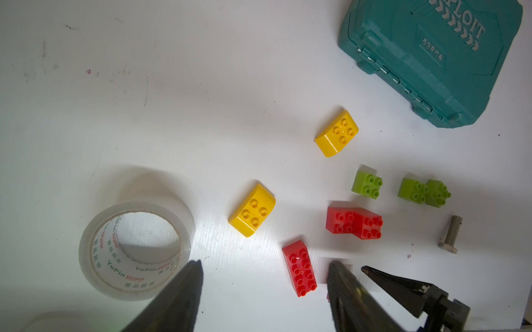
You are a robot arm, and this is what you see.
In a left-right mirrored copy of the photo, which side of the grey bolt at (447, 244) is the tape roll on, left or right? right
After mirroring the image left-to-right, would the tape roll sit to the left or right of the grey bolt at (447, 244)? right
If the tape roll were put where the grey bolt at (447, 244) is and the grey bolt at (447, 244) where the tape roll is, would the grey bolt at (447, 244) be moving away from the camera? no
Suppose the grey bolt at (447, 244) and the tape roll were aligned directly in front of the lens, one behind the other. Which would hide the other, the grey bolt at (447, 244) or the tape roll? the tape roll
